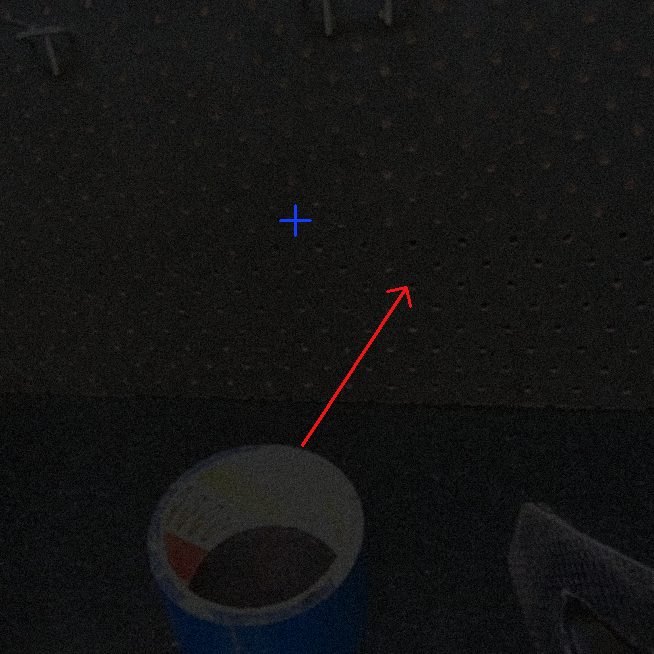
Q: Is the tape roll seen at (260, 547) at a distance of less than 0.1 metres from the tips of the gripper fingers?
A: no
